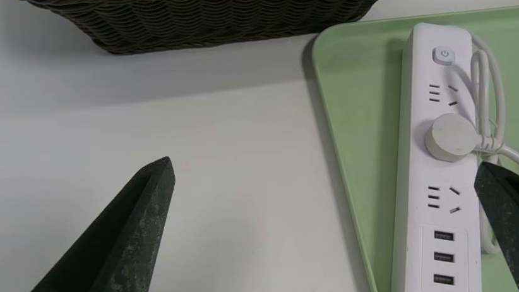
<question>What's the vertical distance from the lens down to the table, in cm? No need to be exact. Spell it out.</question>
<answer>Twenty-eight centimetres.</answer>
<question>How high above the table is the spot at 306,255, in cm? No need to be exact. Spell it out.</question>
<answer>Zero centimetres.</answer>
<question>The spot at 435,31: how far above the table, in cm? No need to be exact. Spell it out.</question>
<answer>Three centimetres.</answer>
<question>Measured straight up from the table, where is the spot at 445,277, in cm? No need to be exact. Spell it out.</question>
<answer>Three centimetres.</answer>
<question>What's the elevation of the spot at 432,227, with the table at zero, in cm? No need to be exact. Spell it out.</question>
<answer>Three centimetres.</answer>
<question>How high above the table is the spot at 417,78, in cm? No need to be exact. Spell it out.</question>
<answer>Three centimetres.</answer>
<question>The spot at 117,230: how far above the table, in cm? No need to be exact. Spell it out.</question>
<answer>Nineteen centimetres.</answer>
